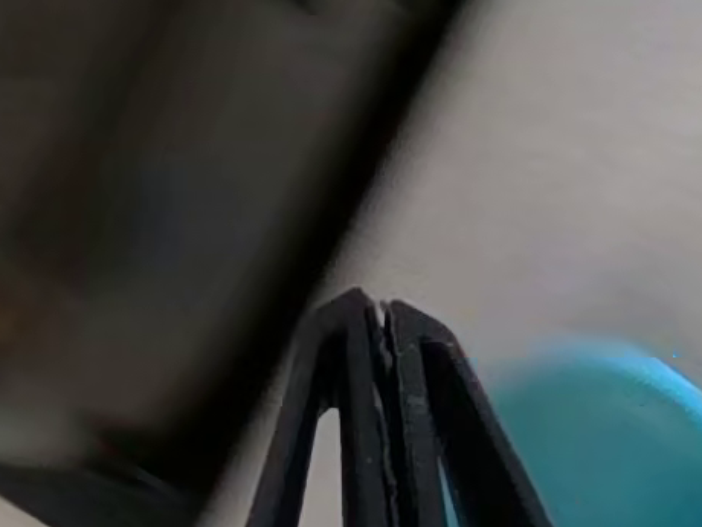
(1) distance camera pixel (x=542, y=336)
Solution: approx. 43.5 cm
(2) Please compare pixel (x=197, y=28) and pixel (x=643, y=60) and say which is nearer to the camera.
Solution: pixel (x=197, y=28)
(3) what depth is pixel (x=270, y=115) at
Solution: approx. 40.9 cm
(4) Looking at this photo, is pixel (x=173, y=526) or pixel (x=52, y=190) farther from where the picture was taken?
Solution: pixel (x=173, y=526)
(5) How far does pixel (x=260, y=176) lie from the point of view of this shot?
Solution: approx. 41.7 cm
